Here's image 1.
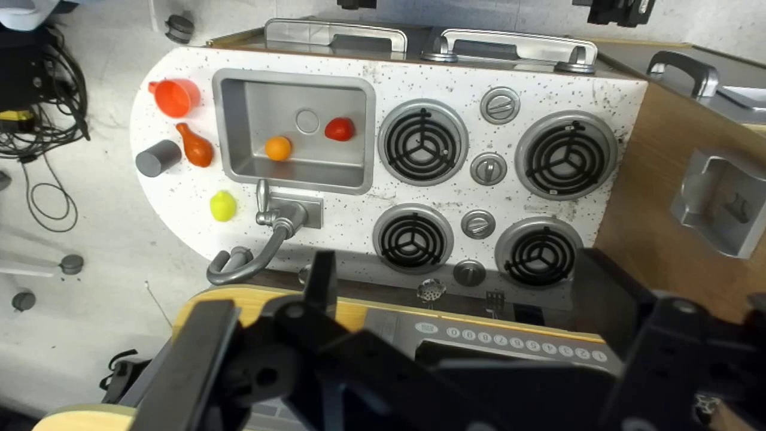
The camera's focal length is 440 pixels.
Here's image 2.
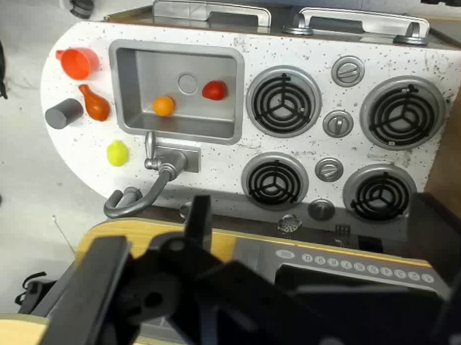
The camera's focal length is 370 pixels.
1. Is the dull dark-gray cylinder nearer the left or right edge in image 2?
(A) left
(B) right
(A)
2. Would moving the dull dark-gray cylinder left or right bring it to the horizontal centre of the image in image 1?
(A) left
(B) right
(B)
